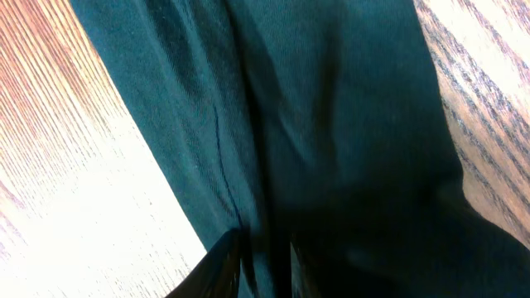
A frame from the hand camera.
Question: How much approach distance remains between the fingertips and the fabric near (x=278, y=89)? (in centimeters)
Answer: 4 centimetres

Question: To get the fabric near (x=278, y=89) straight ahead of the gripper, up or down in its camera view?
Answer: Up

